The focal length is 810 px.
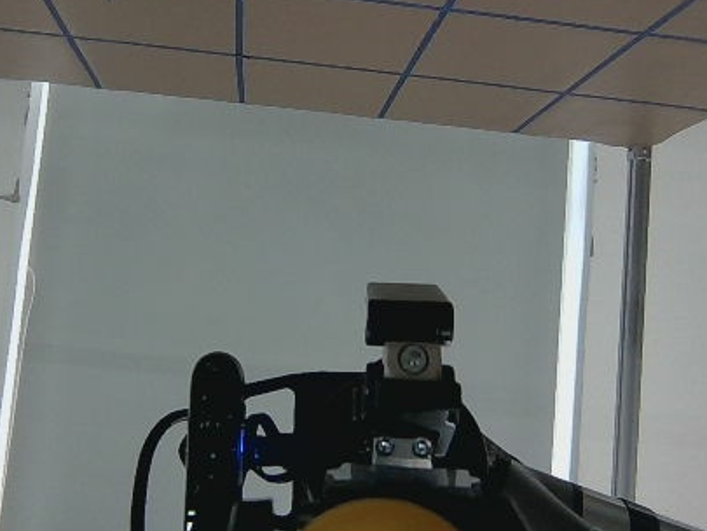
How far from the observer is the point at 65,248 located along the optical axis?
7.819 feet

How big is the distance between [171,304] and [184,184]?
36.3cm

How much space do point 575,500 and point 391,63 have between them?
2.398ft

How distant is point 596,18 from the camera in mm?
950

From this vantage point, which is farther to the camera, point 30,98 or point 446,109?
point 30,98

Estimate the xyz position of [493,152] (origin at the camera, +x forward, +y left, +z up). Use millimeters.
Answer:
(2491, -424, 343)

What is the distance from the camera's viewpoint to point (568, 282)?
2509mm

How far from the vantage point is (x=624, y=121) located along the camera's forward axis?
4.424 ft

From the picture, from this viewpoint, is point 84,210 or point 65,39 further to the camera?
point 84,210

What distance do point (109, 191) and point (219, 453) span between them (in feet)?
7.140

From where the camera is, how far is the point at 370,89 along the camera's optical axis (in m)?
1.268

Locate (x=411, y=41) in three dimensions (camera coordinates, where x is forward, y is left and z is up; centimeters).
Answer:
(105.1, -7.4, 29.0)

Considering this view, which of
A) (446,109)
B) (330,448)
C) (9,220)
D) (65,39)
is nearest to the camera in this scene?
(330,448)

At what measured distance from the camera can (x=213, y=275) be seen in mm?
2414

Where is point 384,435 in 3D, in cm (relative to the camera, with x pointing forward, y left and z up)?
(28.3, -1.1, -5.9)

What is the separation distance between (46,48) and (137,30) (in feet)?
0.601

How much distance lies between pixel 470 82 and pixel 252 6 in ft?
1.230

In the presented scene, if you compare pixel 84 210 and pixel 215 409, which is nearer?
pixel 215 409

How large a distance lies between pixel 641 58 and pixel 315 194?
4.795 feet

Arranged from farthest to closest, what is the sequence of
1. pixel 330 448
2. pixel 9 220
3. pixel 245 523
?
pixel 9 220, pixel 330 448, pixel 245 523

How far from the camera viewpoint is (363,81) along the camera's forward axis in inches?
48.14

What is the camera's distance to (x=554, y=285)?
2.501 m

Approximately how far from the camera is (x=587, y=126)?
1.397 meters
